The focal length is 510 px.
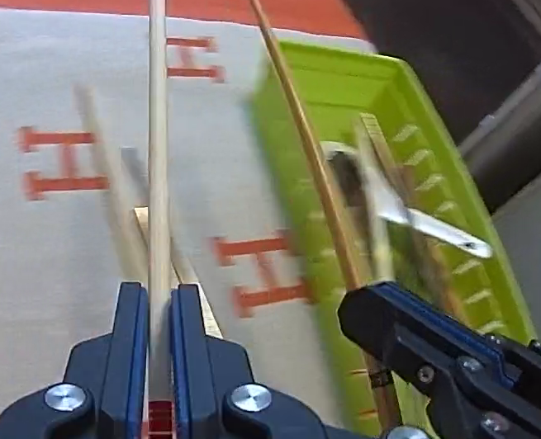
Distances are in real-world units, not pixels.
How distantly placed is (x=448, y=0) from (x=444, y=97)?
145mm

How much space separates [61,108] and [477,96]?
59.5 centimetres

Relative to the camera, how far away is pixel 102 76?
27.8cm

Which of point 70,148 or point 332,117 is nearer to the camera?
point 70,148

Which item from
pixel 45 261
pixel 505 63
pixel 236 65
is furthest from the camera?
pixel 505 63

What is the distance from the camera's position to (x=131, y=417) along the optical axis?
0.254 ft

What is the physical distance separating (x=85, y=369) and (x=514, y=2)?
69.1 centimetres

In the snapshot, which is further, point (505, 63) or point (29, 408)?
point (505, 63)

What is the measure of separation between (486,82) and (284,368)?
56.7 cm

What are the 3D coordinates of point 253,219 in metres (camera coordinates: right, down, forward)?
(-0.009, 0.000, 0.277)

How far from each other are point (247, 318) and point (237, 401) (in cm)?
16.3

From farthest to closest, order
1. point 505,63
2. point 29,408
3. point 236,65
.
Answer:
point 505,63
point 236,65
point 29,408

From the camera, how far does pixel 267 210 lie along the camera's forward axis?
0.932 ft

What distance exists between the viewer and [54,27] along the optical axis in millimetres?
280

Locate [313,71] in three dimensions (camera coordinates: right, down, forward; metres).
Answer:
(0.030, -0.095, 0.322)

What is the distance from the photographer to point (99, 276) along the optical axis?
0.724ft

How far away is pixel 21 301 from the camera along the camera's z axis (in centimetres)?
19.8

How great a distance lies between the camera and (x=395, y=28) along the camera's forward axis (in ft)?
2.53

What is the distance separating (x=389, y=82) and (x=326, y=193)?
153mm

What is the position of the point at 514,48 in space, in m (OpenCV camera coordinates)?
(0.341, -0.213, 0.602)

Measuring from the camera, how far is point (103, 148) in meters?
0.25

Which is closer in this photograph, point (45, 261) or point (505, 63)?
point (45, 261)

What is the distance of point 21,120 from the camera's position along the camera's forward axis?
239 mm
